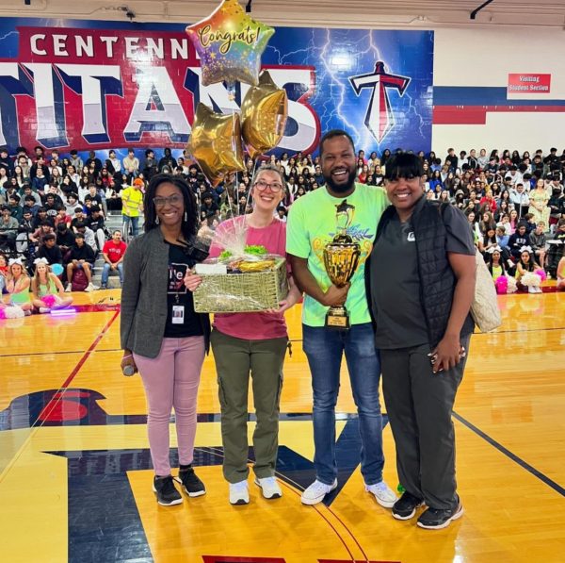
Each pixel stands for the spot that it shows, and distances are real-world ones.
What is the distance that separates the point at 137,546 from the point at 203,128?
185 cm

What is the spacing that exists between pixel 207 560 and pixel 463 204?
42.1ft

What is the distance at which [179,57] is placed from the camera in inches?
608

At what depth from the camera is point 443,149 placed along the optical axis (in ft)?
55.2

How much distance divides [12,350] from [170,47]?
12239 millimetres

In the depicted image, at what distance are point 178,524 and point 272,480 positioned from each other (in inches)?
17.9

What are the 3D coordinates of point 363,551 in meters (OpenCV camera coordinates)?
(0.31, 1.03, 2.17)

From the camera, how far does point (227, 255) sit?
2.33m

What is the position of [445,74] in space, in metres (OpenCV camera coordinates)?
(4.77, -6.02, 16.62)

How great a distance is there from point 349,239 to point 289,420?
1.68m

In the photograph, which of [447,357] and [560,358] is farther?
[560,358]

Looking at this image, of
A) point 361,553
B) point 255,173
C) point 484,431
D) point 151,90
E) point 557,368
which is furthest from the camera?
point 151,90

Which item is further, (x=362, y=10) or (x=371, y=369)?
(x=362, y=10)

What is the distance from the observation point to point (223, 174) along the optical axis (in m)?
2.82

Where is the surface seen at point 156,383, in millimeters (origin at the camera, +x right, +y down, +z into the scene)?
(-536, 434, 2426)

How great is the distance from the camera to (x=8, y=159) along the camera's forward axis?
47.6 ft

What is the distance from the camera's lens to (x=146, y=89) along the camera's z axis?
1538 centimetres

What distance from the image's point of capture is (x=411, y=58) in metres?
16.5

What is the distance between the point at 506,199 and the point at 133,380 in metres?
12.1

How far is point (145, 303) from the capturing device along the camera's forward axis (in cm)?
242

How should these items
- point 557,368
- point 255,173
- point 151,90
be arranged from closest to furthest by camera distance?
point 255,173
point 557,368
point 151,90

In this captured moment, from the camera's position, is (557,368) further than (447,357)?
Yes

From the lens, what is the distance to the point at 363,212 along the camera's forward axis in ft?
7.57
